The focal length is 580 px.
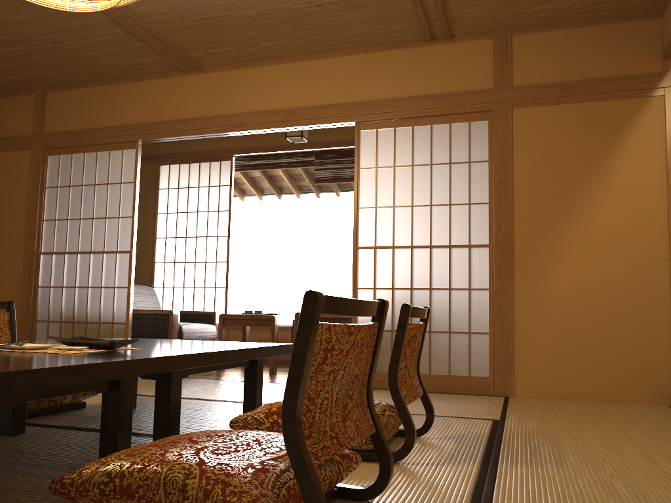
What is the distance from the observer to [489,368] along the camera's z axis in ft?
12.7

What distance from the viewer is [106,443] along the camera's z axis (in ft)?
5.94

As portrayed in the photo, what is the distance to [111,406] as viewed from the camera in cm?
182

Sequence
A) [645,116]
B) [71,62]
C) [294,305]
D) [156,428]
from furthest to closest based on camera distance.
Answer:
1. [294,305]
2. [71,62]
3. [645,116]
4. [156,428]

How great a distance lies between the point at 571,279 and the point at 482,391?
93 centimetres

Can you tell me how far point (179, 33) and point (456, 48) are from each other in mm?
1983

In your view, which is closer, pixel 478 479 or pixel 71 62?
pixel 478 479

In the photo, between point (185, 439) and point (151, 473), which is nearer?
point (151, 473)

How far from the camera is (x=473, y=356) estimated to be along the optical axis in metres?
6.78

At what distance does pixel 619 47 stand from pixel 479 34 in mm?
912

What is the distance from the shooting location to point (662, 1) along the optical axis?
3629 millimetres

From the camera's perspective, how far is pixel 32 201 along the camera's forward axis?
5.15m

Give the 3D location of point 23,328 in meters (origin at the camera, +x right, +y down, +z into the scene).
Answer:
(-2.71, 0.57, 5.04)

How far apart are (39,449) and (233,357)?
0.75 m

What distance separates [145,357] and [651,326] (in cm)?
311

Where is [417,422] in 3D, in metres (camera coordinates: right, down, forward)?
(0.39, 0.76, 2.79)

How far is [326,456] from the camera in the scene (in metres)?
1.24

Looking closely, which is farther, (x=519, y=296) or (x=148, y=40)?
(x=148, y=40)

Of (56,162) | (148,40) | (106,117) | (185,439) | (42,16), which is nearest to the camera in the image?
(185,439)

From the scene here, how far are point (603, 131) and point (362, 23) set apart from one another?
176cm

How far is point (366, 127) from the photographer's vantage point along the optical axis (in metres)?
4.30

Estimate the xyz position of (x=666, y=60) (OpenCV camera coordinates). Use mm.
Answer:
(2104, -1287, 3690)

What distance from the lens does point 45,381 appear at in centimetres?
139
